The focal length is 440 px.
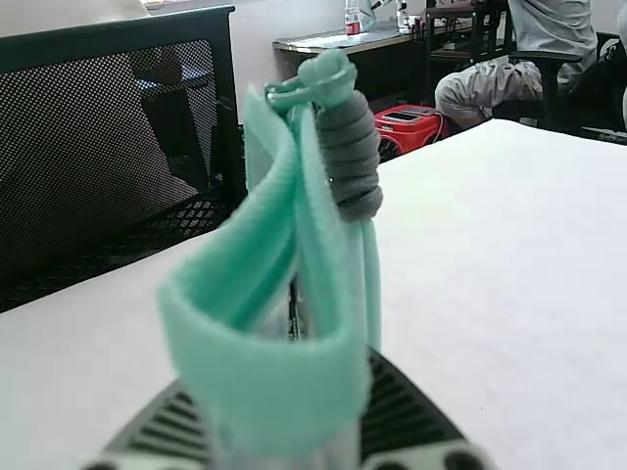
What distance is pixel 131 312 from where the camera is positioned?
1.216 feet

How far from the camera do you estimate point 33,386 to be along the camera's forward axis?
32.1 cm

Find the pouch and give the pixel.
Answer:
(269,363)

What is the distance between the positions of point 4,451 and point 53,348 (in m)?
0.092

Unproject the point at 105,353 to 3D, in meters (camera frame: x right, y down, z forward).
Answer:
(-0.156, 0.086, 0.335)

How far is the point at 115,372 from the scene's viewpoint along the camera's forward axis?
1.035 feet

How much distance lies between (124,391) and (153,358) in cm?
2.8

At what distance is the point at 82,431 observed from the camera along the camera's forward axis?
27.7cm

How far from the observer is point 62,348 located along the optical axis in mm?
352

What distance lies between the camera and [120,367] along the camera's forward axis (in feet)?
1.044

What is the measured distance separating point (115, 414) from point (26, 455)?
56 millimetres

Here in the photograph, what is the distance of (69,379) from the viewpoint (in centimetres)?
32.0

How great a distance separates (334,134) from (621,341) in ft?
0.964

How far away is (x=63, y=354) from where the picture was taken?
0.344 meters

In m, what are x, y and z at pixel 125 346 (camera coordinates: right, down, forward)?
(-0.142, 0.081, 0.338)
